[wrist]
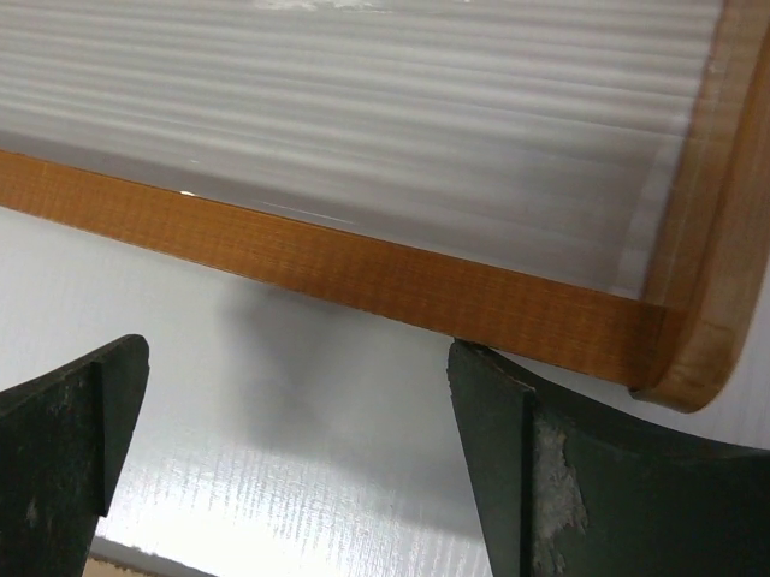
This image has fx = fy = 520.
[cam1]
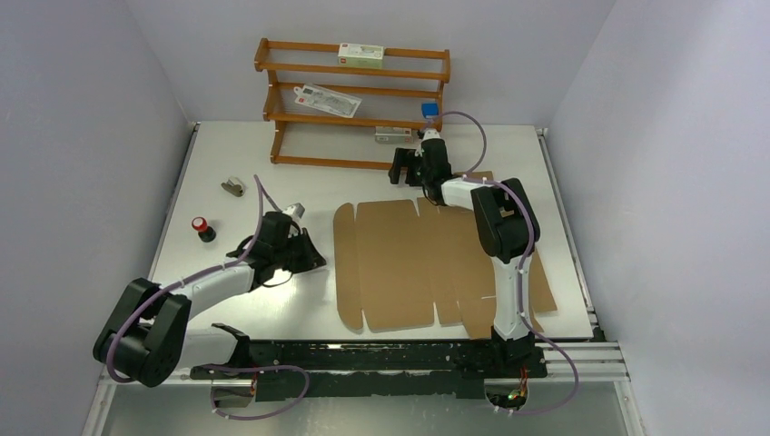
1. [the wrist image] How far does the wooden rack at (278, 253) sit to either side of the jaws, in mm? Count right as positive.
-5
